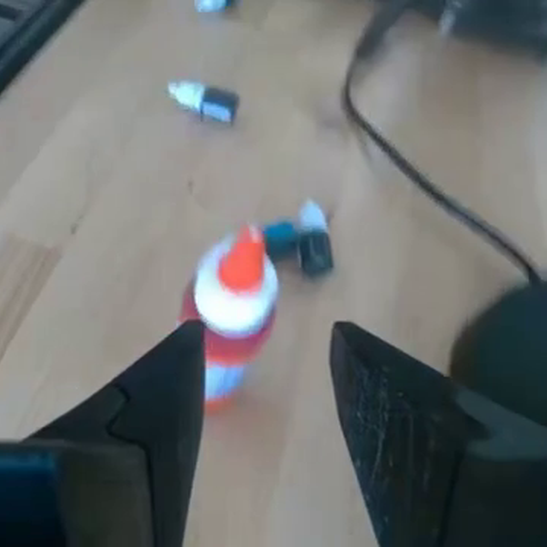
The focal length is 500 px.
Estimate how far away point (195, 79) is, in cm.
36.5
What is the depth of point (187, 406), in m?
0.083
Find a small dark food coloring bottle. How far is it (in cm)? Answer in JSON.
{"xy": [213, 101], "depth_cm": 33.6}
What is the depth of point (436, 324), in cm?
28.0
